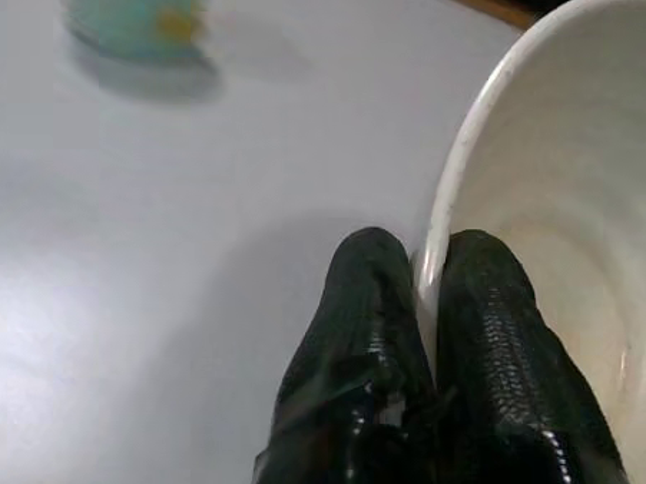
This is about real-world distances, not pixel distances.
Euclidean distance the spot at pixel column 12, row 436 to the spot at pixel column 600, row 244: 0.18 meters
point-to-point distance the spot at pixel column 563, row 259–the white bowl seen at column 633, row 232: 0.02 meters
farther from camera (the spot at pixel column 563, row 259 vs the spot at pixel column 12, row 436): the spot at pixel column 12, row 436
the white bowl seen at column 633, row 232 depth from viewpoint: 0.16 meters
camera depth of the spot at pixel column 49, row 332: 0.21 meters
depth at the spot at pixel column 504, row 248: 0.08 meters
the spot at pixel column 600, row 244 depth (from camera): 0.16 meters
